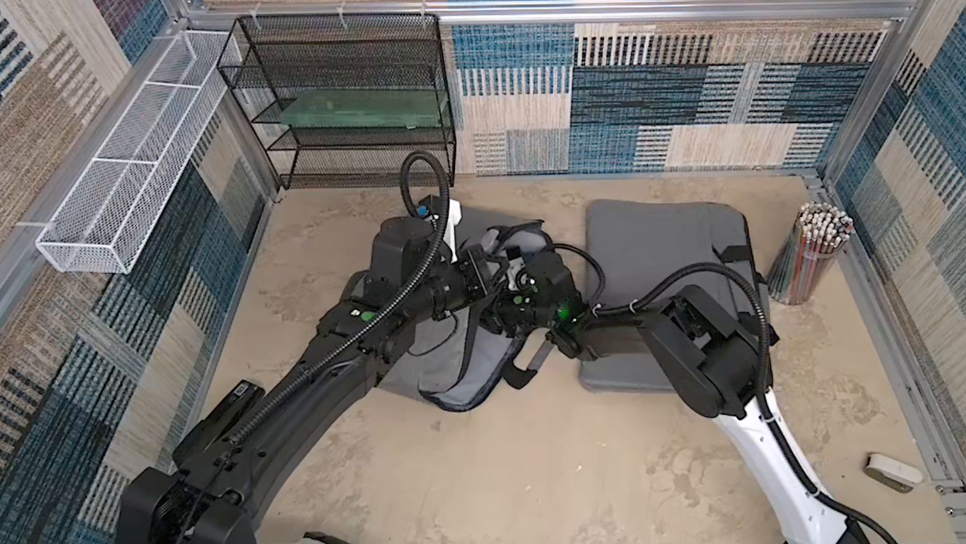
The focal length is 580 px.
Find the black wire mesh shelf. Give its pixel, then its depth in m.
(328, 95), 1.033 m
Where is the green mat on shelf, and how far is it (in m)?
(310, 108), 1.004 m
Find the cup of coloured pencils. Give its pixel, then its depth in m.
(821, 231), 0.899 m
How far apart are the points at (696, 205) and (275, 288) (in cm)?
82.5
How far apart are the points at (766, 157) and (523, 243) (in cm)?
58.5
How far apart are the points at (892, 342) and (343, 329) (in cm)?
92.5
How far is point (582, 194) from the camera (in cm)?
121.3
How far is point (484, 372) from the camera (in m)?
0.95
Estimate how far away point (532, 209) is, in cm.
121.0
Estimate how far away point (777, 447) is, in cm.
64.2
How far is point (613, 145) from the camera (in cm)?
122.1
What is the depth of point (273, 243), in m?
1.15
